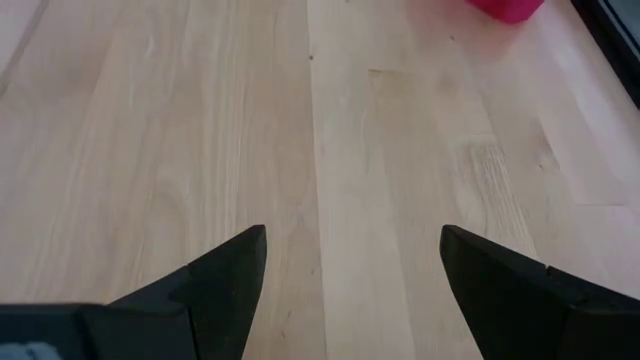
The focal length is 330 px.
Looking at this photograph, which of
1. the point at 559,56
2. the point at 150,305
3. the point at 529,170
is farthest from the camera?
the point at 559,56

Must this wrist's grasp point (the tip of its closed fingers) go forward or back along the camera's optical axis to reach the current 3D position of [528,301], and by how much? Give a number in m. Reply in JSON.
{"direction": "back", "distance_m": 0.042}

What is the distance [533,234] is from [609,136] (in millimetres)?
137

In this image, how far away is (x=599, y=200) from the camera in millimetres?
235

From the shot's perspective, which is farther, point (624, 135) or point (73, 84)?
point (624, 135)

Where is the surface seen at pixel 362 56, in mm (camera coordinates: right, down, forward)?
(33, -100, 260)

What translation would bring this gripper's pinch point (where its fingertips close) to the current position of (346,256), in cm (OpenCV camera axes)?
(0.4, 2.4, 7.3)

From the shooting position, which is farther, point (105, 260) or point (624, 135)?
point (624, 135)

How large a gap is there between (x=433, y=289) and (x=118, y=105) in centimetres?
22.0

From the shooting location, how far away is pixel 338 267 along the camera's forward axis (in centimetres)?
17.9

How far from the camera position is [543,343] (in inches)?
2.50

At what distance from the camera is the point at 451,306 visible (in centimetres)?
18.0

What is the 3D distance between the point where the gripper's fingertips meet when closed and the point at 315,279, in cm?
7.4

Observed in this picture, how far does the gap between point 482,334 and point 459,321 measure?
0.348ft

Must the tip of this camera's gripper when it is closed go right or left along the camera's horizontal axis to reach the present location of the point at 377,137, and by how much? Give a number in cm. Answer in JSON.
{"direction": "right", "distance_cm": 2.8}

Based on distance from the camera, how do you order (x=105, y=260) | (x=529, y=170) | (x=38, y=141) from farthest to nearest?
(x=529, y=170) → (x=38, y=141) → (x=105, y=260)

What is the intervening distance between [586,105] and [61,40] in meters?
0.414

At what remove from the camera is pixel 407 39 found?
0.280 meters

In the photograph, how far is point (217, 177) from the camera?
191 mm

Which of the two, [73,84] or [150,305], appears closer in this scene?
[150,305]

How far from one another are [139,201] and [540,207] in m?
0.256

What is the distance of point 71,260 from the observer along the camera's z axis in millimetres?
157

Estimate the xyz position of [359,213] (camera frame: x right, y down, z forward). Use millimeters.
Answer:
(23, 19, 196)

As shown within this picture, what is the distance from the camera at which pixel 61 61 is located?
208mm

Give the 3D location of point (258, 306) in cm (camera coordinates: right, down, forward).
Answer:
(-3.2, 6.3, 16.3)

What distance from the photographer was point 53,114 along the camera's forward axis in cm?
19.1

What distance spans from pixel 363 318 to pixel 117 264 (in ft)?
0.419
